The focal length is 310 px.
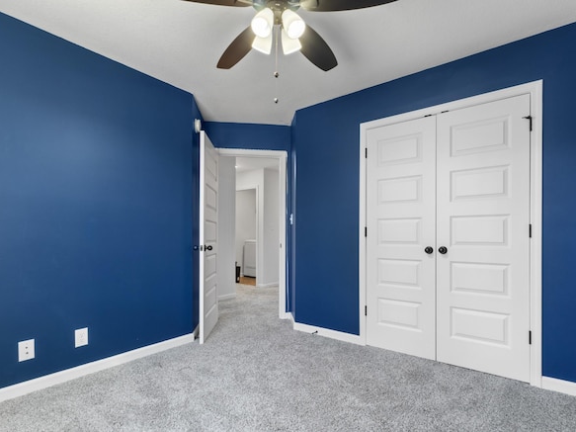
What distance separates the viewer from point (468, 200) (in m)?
2.49

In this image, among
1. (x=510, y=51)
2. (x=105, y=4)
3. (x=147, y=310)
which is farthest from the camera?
(x=147, y=310)

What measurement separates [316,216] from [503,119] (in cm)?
178

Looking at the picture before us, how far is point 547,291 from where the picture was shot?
2176mm

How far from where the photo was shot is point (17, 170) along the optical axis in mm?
2010

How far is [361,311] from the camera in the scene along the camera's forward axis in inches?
118

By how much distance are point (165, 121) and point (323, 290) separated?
2266 mm

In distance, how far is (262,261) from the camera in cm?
599

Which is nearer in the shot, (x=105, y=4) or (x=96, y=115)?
(x=105, y=4)

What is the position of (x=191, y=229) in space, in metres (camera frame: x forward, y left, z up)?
(3.14, 0.97, -0.14)

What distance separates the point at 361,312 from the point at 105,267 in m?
2.26

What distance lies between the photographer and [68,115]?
2.26m

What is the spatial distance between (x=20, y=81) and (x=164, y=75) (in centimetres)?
104

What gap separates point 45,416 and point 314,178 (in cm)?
278

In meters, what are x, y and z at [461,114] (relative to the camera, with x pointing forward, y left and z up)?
(2.53, -1.39, 0.81)

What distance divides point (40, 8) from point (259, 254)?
470 centimetres

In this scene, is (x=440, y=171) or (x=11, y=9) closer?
(x=11, y=9)

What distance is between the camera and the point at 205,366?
249cm

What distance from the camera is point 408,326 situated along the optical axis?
278 cm

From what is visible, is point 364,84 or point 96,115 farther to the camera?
point 364,84

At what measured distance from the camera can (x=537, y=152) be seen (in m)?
2.22

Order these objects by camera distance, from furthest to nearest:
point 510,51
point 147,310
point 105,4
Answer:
point 147,310, point 510,51, point 105,4

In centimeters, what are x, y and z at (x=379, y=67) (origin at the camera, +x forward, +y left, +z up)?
(262, -76, 123)
